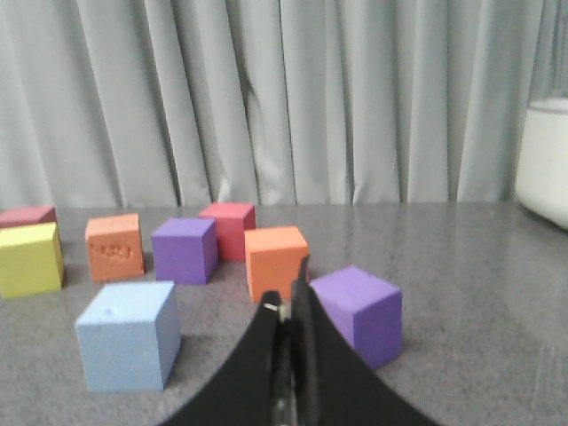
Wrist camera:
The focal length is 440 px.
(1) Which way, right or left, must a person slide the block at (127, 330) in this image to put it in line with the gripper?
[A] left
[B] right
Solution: B
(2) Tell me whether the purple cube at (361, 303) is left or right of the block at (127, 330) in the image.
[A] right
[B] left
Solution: A
